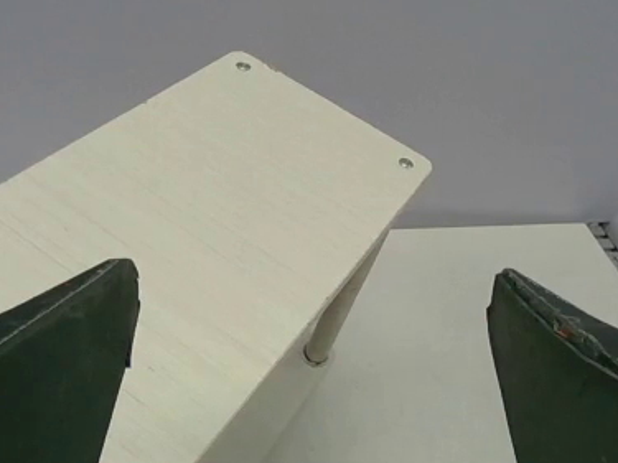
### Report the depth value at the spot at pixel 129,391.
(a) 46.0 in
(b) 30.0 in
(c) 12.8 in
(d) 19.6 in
(c)

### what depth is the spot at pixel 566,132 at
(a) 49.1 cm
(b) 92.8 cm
(b)

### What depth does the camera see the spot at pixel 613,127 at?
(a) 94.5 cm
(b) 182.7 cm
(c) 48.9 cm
(a)

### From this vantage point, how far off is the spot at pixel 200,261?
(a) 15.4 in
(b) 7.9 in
(a)

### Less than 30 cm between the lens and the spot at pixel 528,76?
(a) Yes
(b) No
(b)

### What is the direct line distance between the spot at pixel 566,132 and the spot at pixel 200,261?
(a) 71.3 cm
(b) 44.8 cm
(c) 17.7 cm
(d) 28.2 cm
(a)

